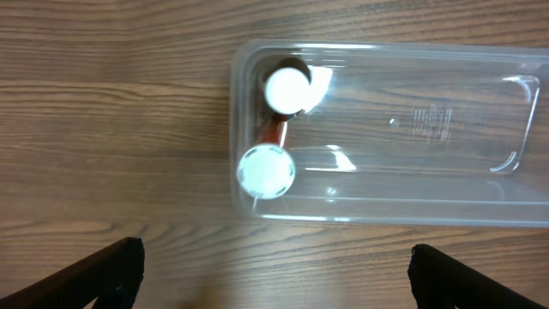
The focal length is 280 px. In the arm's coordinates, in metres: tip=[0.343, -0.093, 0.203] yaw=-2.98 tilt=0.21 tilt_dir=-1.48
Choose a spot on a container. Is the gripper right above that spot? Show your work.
Container: at (418, 121)
Where the gripper would land: (271, 182)
Error right in the image ≈ 0.157 m
Error up in the image ≈ 0.021 m
Image right, in the arm's axes = (cos(yaw), sin(yaw)) = (cos(-2.98), sin(-2.98)) = (-0.987, -0.161)
Image up, in the arm's axes = (-sin(yaw), cos(yaw)) = (0.161, -0.987)
Move = error right * image right + error up * image up = 0.157 * (-0.987, -0.161) + 0.021 * (0.161, -0.987) = (-0.152, -0.046) m
Goal = tip + move = (0.343, -0.093) + (-0.152, -0.046) = (0.191, -0.139) m
Distance to move = sqrt((-0.152)^2 + (-0.046)^2) = 0.159 m
Lined up (within 0.02 m)? 0.159 >= 0.02, so no
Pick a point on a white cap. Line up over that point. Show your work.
White cap: at (266, 170)
Where the gripper would land: (271, 182)
Error right in the image ≈ -0.003 m
Error up in the image ≈ 0.008 m
Image right, in the arm's axes = (cos(yaw), sin(yaw)) = (cos(-2.98), sin(-2.98)) = (-0.987, -0.161)
Image up, in the arm's axes = (-sin(yaw), cos(yaw)) = (0.161, -0.987)
Move = error right * image right + error up * image up = -0.003 * (-0.987, -0.161) + 0.008 * (0.161, -0.987) = (0.004, -0.007) m
Goal = tip + move = (0.343, -0.093) + (0.004, -0.007) = (0.347, -0.100) m
Distance to move = sqrt(0.004^2 + (-0.007)^2) = 0.008 m
Lined up already (within 0.02 m)? 0.008 < 0.02, so yes
